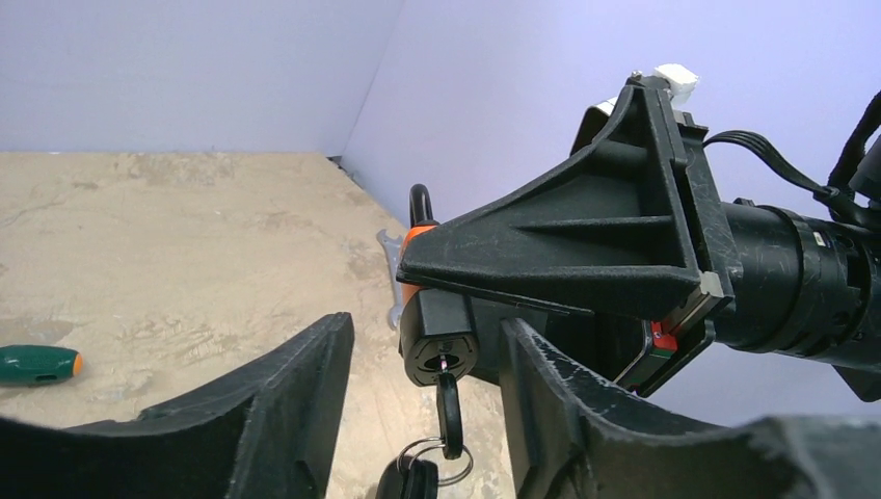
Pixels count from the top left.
Q1. Measure how far the green screwdriver seen at x=34, y=364 is from the gripper's fingertips. Reply in plain English.
A1. Something like 33.0 cm.

Q2. How far off are the gripper fingertips from the black key seen at x=448, y=390? Reply in plain English.
A2. roughly 2.4 cm

